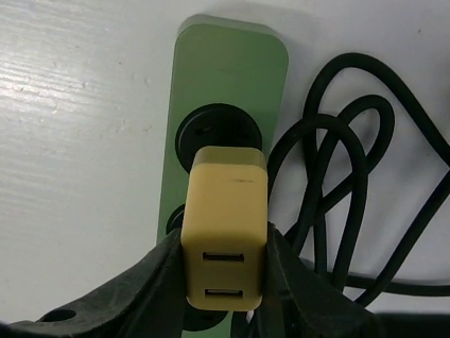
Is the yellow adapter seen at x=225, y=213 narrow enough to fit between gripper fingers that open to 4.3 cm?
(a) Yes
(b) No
a
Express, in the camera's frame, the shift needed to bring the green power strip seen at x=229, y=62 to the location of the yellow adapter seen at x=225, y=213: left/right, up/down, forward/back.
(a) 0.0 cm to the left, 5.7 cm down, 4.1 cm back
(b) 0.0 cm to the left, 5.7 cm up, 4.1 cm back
a
